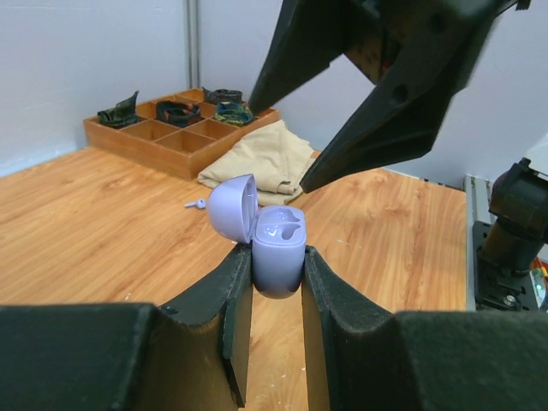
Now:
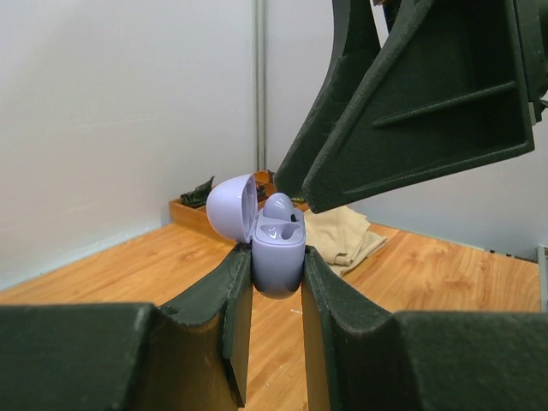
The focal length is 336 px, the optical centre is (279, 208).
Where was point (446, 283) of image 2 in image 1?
[386, 211]
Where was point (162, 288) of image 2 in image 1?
[81, 222]
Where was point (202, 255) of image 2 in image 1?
[129, 183]
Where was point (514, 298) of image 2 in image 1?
[445, 225]
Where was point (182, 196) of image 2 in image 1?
[100, 114]
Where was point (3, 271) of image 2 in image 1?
out of view
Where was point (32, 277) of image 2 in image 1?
out of view
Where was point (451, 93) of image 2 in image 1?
moved
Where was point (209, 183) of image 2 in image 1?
[133, 99]
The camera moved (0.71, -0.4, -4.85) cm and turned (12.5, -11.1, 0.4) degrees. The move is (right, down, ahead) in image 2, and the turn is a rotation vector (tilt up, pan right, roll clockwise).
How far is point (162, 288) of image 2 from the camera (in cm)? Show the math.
Match in image 1: (81, 222)
Lens distortion: small
Without the rotation = (81, 222) rotated by (-12.5, 11.1, -0.4) degrees = (156, 294)
Parallax in x = 156 - 162 = -6 px, too small to triangulate
Depth by eye: about 54.3 cm
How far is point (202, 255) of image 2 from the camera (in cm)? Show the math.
Match in image 1: (129, 183)
Lens distortion: small
Without the rotation = (129, 183) rotated by (-12.5, 11.1, -0.4) degrees = (201, 257)
Parallax in y = 257 - 255 = 2 px, too small to triangulate
Depth by eye: about 64.5 cm
